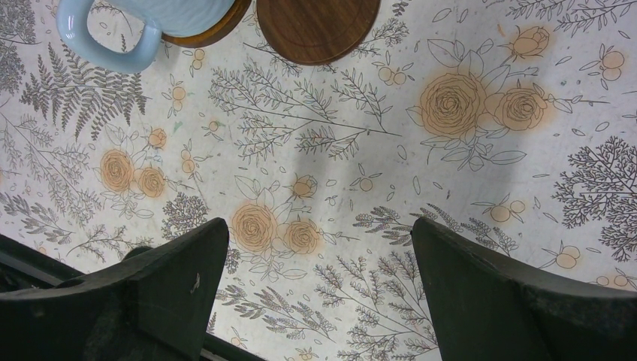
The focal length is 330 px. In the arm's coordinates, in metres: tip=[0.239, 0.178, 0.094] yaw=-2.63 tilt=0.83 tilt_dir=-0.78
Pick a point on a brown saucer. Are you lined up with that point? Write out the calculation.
Brown saucer: at (315, 29)
Where the gripper would land, going straight down: (358, 199)
Gap right in the image ≈ -0.028 m
Gap up in the image ≈ 0.119 m
Image right, in the arm's axes = (cos(yaw), sin(yaw)) = (cos(-2.63), sin(-2.63)) = (-0.872, -0.490)
Image up, in the arm's axes = (-sin(yaw), cos(yaw)) = (0.490, -0.872)
Move = gap right × image right + gap up × image up = -0.028 × (-0.872, -0.490) + 0.119 × (0.490, -0.872) = (0.083, -0.090) m
Goal = tip + move = (0.239, 0.178) + (0.083, -0.090) = (0.322, 0.088) m
Distance to move = √(0.083² + (-0.090)²) = 0.122 m
Lined up (within 0.02 m)? 0.122 ≥ 0.02, so no
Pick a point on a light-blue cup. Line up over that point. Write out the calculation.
Light-blue cup: at (178, 18)
Where the gripper would land, going straight down: (358, 199)
Gap right in the image ≈ -0.114 m
Gap up in the image ≈ 0.125 m
Image right, in the arm's axes = (cos(yaw), sin(yaw)) = (cos(-2.63), sin(-2.63)) = (-0.872, -0.490)
Image up, in the arm's axes = (-sin(yaw), cos(yaw)) = (0.490, -0.872)
Move = gap right × image right + gap up × image up = -0.114 × (-0.872, -0.490) + 0.125 × (0.490, -0.872) = (0.161, -0.053) m
Goal = tip + move = (0.239, 0.178) + (0.161, -0.053) = (0.400, 0.125) m
Distance to move = √(0.161² + (-0.053)²) = 0.169 m
Lined up before the move (within 0.02 m)? 0.169 ≥ 0.02, so no
